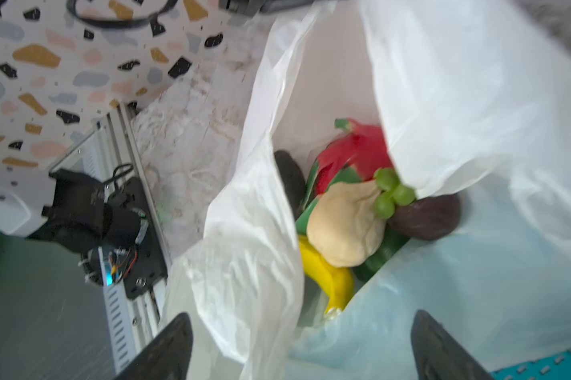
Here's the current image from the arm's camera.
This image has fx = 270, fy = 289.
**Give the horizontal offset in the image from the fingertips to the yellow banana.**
26 mm right

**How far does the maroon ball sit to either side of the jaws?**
95 mm right

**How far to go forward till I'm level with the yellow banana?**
~112 mm

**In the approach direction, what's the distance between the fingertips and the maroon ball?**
~99 mm

